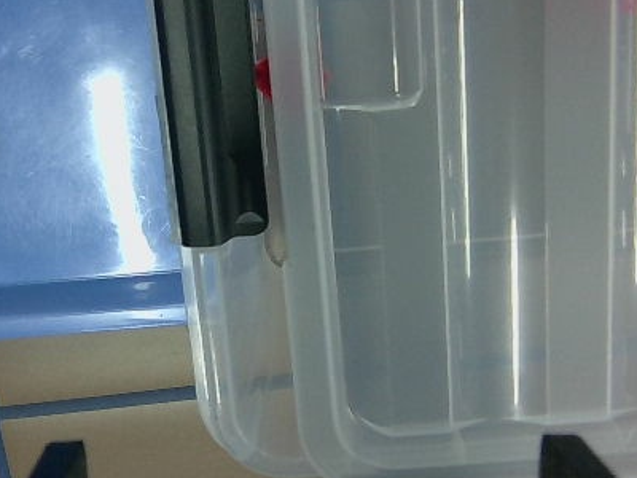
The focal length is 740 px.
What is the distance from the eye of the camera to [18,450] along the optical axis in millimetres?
481

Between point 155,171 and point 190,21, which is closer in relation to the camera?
point 190,21

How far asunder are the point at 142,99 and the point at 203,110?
0.178 m

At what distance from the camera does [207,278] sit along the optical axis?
10.78 inches

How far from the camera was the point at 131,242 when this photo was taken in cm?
44.3

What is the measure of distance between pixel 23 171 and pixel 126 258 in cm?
8.1

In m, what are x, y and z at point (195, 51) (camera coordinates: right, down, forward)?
(-0.042, -0.064, 0.247)

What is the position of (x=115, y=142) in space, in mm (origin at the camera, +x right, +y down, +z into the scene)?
(-119, -57, 424)

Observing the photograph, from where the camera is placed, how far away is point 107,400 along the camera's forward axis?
1.557 ft

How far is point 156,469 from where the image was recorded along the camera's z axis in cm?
49.2

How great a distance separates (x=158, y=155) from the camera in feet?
1.405

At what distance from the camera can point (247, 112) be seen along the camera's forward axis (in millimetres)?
260

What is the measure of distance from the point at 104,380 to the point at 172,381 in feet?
0.144

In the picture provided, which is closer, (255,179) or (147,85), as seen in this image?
(255,179)

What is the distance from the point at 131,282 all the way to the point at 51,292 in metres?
0.049

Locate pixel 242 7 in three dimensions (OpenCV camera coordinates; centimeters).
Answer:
(-2.6, -8.0, 25.0)

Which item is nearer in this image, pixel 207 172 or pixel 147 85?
pixel 207 172

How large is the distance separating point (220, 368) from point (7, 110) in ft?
0.749

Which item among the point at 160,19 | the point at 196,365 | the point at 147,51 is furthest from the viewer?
the point at 147,51

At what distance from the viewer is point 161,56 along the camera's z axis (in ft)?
0.812

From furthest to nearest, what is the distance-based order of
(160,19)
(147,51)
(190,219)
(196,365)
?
(147,51) → (196,365) → (190,219) → (160,19)

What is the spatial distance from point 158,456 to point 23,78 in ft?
0.842

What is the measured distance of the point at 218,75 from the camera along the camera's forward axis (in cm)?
25.3
